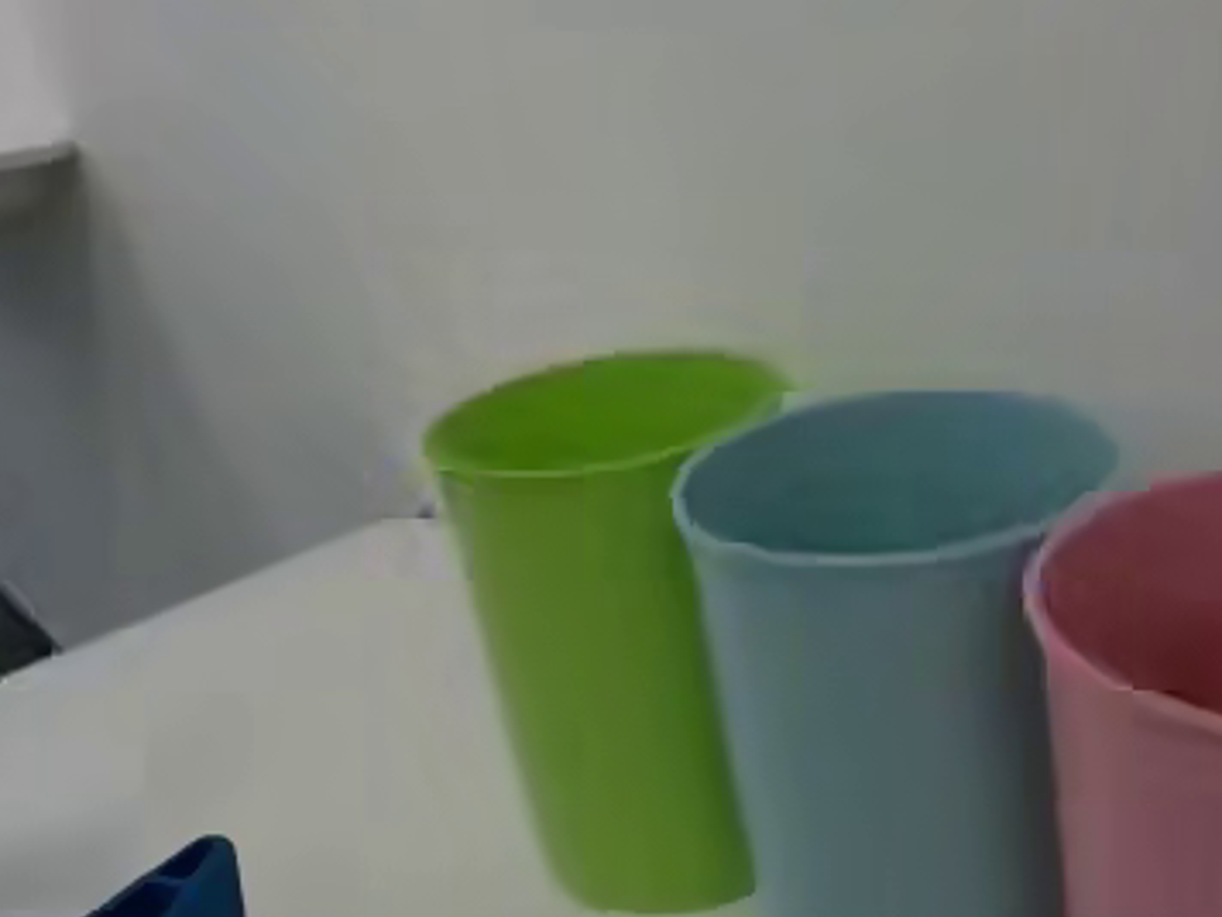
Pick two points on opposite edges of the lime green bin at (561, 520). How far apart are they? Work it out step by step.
Actual size ≈ 26.4 cm
Opposite edges: (573, 890), (609, 359)
Apparent size = √((609 − 573)² + (890 − 359)²) = 532 px
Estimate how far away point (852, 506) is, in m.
0.578
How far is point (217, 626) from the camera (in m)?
1.027
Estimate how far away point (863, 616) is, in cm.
43.5
